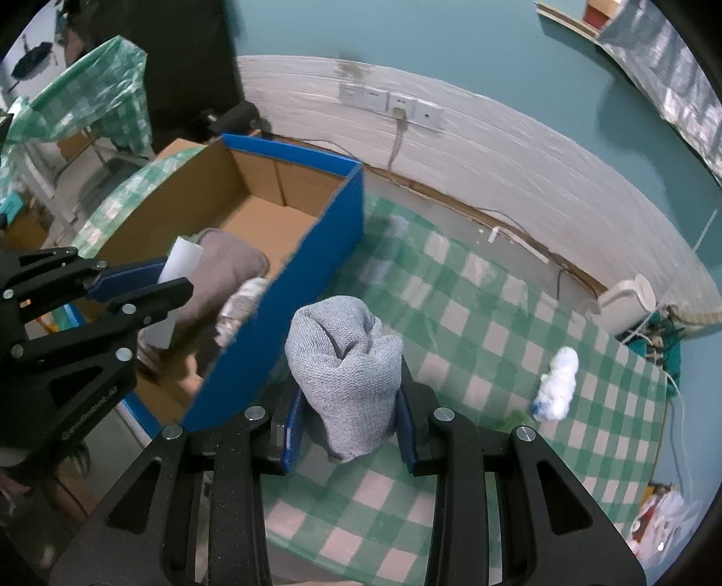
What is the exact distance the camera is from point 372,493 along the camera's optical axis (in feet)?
0.714

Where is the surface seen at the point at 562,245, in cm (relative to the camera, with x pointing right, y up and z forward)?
(70.6, 15.3, 71.9)

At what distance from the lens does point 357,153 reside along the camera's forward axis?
0.928 m

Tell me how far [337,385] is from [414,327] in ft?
0.743

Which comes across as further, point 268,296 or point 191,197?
point 191,197

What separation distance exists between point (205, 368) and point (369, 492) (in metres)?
0.198

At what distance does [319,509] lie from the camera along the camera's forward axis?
20.4 cm

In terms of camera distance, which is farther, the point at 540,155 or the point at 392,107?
the point at 392,107

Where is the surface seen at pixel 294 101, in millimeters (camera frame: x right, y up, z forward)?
(-204, 708, 847)

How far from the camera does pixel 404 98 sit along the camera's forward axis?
2.143ft

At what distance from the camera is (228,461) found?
5.5 centimetres

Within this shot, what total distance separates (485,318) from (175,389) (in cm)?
37.1

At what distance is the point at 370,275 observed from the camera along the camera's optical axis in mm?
313

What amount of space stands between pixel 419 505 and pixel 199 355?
264mm

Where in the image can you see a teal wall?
(497, 54)

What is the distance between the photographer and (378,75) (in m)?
0.625

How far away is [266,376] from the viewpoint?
264mm

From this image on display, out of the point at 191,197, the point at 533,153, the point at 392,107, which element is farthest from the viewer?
the point at 392,107
